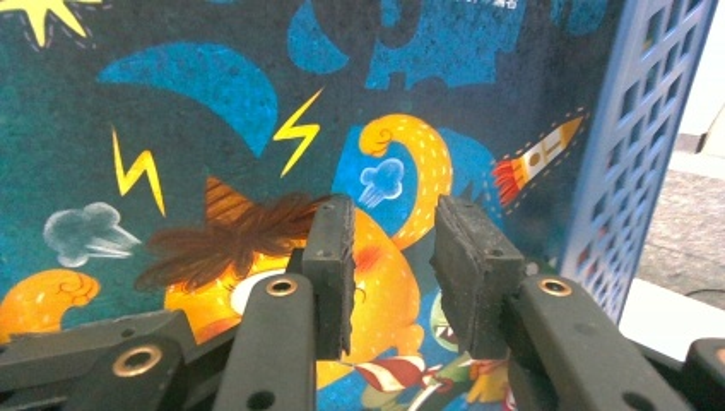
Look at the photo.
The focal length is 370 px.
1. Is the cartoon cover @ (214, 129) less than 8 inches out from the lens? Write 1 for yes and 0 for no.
1
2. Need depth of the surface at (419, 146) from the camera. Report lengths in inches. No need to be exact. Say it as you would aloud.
Five inches
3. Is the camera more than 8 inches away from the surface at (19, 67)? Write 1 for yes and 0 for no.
0
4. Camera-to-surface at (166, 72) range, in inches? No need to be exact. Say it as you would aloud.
Four inches
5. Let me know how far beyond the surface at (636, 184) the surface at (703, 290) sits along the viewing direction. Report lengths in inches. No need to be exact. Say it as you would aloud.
Thirty-one inches
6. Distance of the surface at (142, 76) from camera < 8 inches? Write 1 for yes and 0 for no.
1
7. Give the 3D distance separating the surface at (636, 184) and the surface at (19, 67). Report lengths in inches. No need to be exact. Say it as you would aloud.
Eight inches
